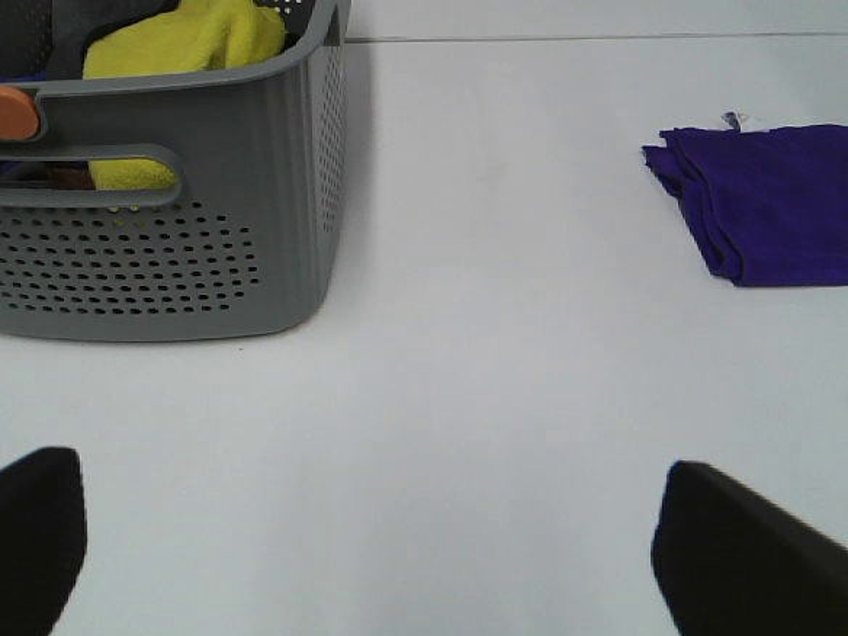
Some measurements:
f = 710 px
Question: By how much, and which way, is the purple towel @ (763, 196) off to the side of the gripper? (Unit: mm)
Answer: 251 millimeters to the right

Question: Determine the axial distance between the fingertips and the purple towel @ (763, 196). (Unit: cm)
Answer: Around 35.6 centimeters

